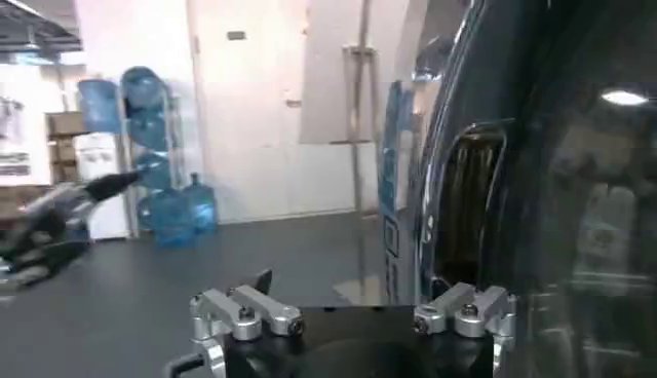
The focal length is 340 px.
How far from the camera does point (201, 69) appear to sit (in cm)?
304.8

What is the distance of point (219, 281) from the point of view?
176.5cm

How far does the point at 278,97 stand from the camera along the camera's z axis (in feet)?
10.394

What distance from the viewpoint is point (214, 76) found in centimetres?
306.9

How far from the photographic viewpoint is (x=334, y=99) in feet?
4.609

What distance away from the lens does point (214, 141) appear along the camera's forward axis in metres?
3.128

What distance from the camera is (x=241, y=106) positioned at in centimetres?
313.0

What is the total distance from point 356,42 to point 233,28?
213.2cm

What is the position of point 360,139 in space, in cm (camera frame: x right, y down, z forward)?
(12.4, -24.7, 149.5)

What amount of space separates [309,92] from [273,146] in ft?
6.248

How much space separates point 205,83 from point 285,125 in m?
0.805

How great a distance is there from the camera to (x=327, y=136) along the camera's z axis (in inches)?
56.99

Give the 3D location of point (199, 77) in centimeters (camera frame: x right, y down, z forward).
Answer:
(-120.0, -106.4, 305.2)

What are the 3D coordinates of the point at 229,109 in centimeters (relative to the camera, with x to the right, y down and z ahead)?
(-94.8, -79.1, 311.7)

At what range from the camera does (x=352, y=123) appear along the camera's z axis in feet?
4.777

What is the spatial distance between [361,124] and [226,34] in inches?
87.39
